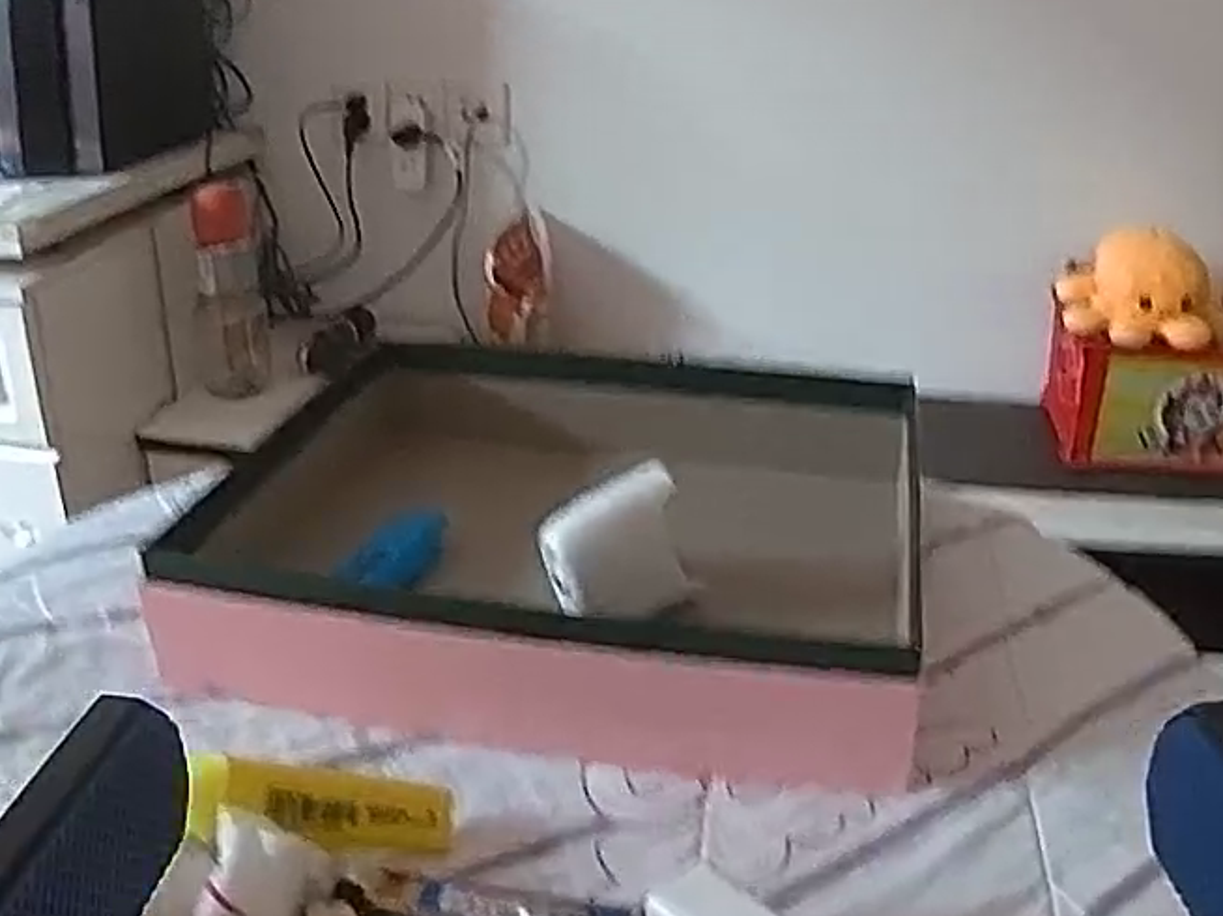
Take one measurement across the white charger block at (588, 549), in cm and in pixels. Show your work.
Physical size ≈ 5.0 cm
Opposite edges: (543, 558), (671, 533)
Size in pixels = √((671 − 543)² + (558 − 533)²) = 130 px
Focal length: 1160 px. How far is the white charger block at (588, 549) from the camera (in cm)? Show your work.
Distance from the camera = focal length × physical size ÷ size in pixels = 1160 × 5.0 ÷ 130 = 44.6 cm
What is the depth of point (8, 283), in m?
1.06
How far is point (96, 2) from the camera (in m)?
1.17
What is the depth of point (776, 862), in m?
0.33
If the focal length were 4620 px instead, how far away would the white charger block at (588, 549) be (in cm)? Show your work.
Distance from the camera = focal length × physical size ÷ size in pixels = 4620 × 5.0 ÷ 130 = 177.7 cm
